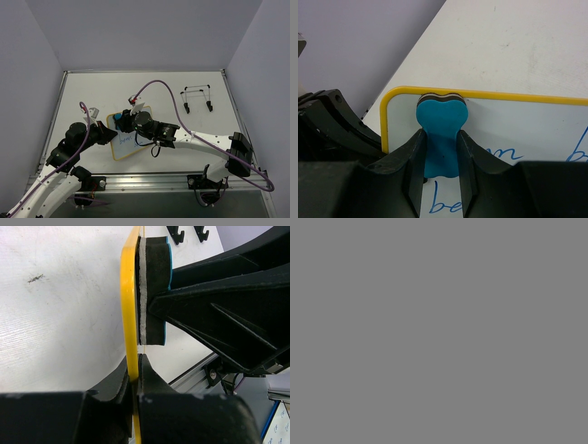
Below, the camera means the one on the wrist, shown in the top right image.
### How far does the surface at (x=444, y=58) lie from the point of view of this shot?
Roughly 50.7 cm.

### What depth would a depth sensor at the camera report for the surface at (x=368, y=15)?
Roughly 51.1 cm.

### Estimate how far from the lens the surface at (x=332, y=27) is.
Roughly 46.2 cm.

### In three-dimensional space, how far apart are the blue foam eraser block at pixel (x=442, y=119) and the surface at (x=559, y=53)?
Roughly 35.3 cm.

### Distance of the surface at (x=309, y=44) from the lens?
Roughly 44.6 cm.

